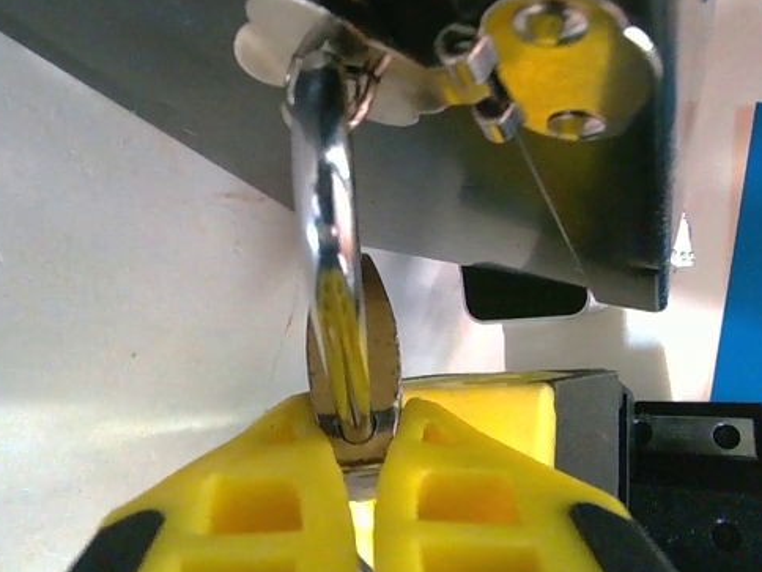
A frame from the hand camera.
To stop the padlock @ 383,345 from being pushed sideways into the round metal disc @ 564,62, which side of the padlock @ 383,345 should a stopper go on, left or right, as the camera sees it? Right
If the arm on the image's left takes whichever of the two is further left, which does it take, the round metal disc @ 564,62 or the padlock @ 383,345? The padlock
